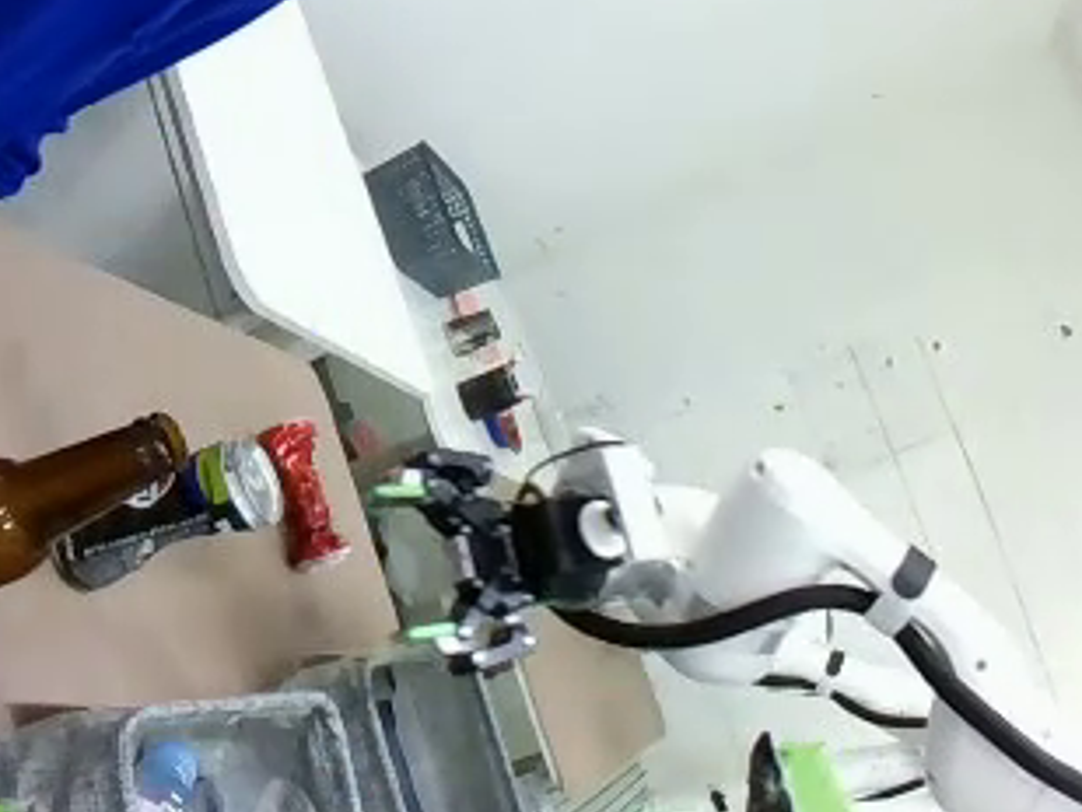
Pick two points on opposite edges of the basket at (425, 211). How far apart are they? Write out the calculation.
Physical size ≈ 26.8 cm
Edge pixels: (403, 154), (458, 291)
Size in pixels = √((458 − 403)² + (291 − 154)²) = 148 px
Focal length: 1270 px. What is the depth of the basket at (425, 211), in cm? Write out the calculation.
Distance from the camera = focal length × physical size / size in pixels = 1270 × 26.8 / 148 = 230.0 cm
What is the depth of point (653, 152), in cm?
338.0
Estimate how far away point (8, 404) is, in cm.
75.9
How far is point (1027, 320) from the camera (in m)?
3.237
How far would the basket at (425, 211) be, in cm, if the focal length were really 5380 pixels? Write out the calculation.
Distance from the camera = focal length × physical size / size in pixels = 5380 × 26.8 / 148 = 974.2 cm
